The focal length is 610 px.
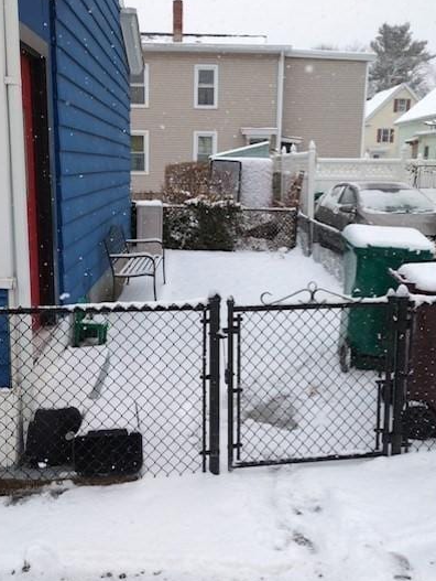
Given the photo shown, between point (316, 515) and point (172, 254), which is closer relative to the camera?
point (316, 515)

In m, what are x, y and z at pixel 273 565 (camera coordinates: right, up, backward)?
(0.26, -1.28, -2.91)

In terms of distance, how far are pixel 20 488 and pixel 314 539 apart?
167 cm

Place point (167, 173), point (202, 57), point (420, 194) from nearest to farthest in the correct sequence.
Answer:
1. point (420, 194)
2. point (167, 173)
3. point (202, 57)

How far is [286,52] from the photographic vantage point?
22037 millimetres

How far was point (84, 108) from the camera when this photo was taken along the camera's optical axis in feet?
20.9

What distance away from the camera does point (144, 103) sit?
22.4 metres

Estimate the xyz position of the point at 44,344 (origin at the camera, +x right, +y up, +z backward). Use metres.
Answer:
(-1.28, -0.40, -4.53)

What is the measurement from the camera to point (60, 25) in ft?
16.9

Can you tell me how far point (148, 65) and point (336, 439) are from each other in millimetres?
20378

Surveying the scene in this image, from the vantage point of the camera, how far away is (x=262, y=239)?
13270mm

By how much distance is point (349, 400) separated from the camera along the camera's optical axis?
4922mm

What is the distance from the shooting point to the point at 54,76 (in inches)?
198

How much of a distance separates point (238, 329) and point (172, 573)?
1.35 m

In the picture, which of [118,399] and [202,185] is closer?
[118,399]

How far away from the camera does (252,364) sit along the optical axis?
5.83m

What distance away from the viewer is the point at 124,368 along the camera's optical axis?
531 cm

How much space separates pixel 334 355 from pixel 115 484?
3.02m

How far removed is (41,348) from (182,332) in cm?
249

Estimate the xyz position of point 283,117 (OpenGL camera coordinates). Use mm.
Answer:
(2496, 6589, -23239)

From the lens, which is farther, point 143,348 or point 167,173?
point 167,173

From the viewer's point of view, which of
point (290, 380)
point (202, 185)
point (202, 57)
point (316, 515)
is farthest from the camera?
point (202, 57)

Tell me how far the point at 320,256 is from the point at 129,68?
16.2 feet
